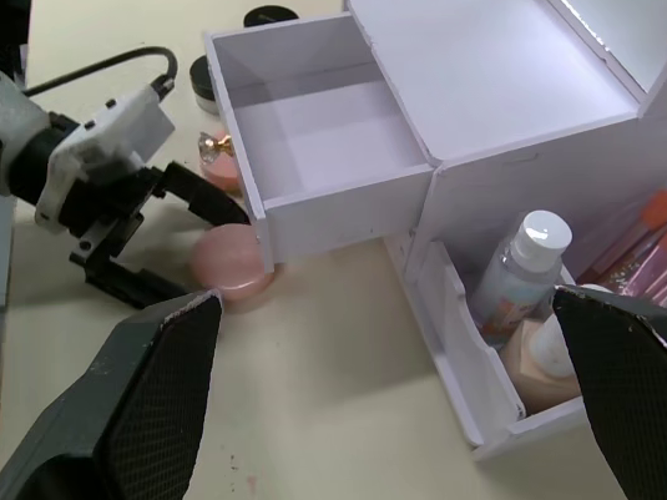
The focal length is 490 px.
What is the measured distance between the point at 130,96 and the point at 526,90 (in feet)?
0.681

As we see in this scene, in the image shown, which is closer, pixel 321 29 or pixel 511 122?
pixel 511 122

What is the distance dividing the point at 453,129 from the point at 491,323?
0.340 ft

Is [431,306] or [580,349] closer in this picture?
[580,349]

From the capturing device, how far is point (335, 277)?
0.332 meters

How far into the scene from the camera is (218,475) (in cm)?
26.2

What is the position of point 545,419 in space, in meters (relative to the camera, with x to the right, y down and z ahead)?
(0.092, 0.074, 0.210)

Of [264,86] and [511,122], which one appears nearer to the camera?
[511,122]

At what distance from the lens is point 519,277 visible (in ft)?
0.757

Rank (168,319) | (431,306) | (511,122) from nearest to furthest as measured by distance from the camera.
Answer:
(168,319) < (511,122) < (431,306)

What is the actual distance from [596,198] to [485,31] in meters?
0.120

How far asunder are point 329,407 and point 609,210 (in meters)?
0.209

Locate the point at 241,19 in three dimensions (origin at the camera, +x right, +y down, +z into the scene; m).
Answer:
(-0.091, -0.229, 0.493)

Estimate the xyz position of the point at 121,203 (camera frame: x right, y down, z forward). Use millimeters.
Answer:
(-120, -26, 282)

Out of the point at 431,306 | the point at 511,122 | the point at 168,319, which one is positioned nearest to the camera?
the point at 168,319

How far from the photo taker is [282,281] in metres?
0.330

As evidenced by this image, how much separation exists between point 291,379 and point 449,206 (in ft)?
0.449

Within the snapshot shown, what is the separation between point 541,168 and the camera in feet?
0.812

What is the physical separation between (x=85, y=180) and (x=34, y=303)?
109 mm

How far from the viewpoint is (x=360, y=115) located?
0.309 metres

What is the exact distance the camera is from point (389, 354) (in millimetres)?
302

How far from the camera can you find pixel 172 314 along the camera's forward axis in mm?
81

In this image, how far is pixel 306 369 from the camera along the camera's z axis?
296 mm
